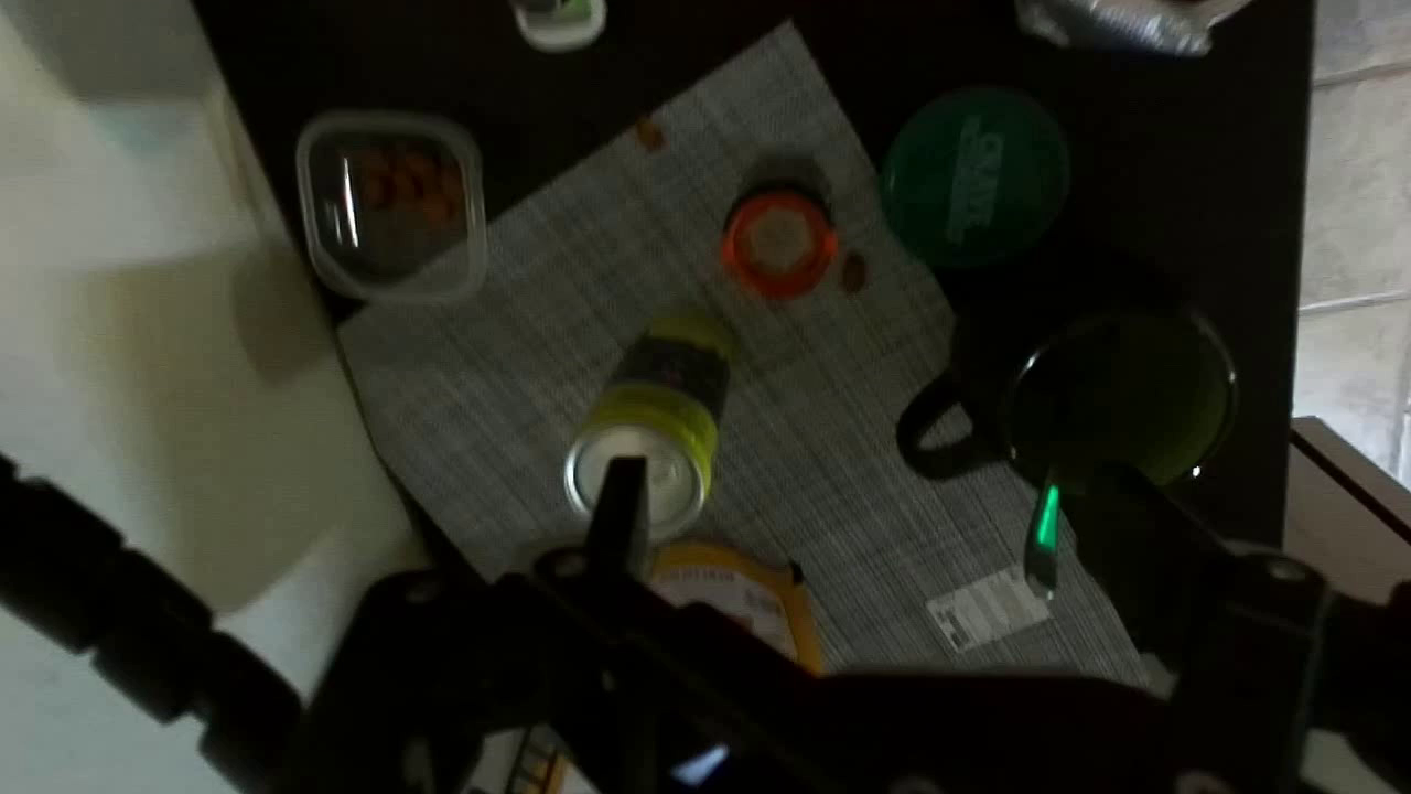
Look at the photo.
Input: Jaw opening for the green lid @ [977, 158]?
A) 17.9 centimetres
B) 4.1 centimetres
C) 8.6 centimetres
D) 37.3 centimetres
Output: C)
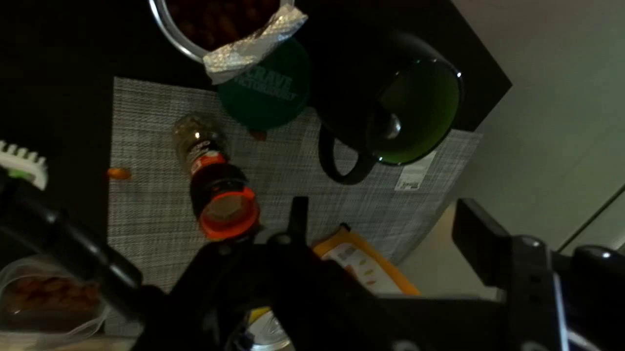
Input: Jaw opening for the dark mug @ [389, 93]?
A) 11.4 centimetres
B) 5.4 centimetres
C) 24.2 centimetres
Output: A)
